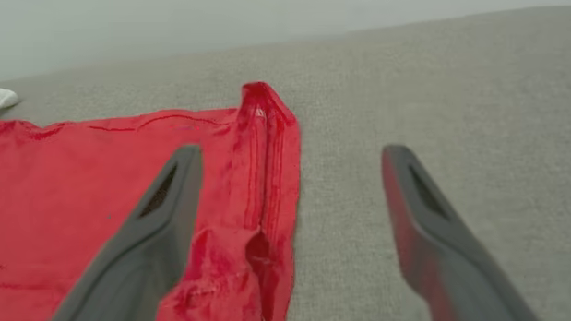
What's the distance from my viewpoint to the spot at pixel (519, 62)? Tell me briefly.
Somewhere near 342 mm.
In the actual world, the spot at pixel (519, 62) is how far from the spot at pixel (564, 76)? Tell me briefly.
Estimated: 33 mm.
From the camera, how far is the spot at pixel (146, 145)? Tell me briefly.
Close to 329 mm.
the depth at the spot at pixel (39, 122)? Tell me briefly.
Somewhere near 384 mm.
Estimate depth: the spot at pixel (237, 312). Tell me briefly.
211 mm.
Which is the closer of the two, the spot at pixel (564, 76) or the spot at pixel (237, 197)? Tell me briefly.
The spot at pixel (237, 197), by the look of it.
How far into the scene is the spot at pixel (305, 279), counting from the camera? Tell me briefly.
Its depth is about 230 mm.
